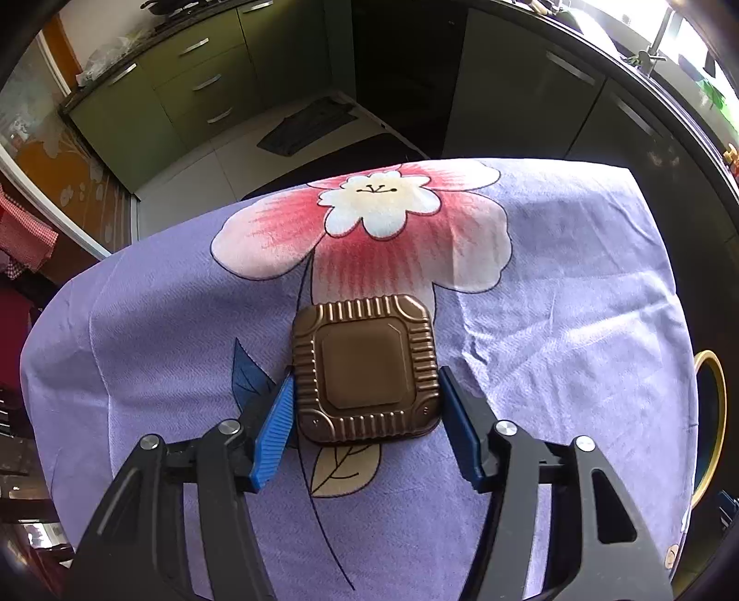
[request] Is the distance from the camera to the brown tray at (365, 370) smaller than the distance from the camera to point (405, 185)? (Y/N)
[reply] Y
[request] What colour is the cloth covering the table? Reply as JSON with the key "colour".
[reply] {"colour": "purple"}
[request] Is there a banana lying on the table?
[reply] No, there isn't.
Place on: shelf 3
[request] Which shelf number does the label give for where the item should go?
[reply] The label says it should go on shelf 3.
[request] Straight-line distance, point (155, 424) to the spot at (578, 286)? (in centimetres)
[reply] 27.3
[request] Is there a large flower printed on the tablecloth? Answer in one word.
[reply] Yes
